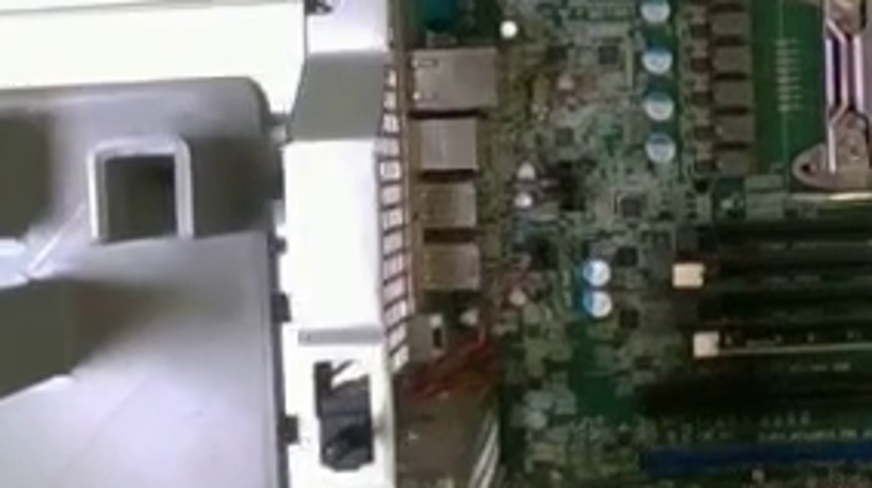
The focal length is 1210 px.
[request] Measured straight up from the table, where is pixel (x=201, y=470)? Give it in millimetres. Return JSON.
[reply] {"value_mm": 0}
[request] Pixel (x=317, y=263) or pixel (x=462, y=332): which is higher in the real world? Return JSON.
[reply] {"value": "pixel (x=317, y=263)"}
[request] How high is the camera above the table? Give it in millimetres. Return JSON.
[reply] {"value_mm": 378}
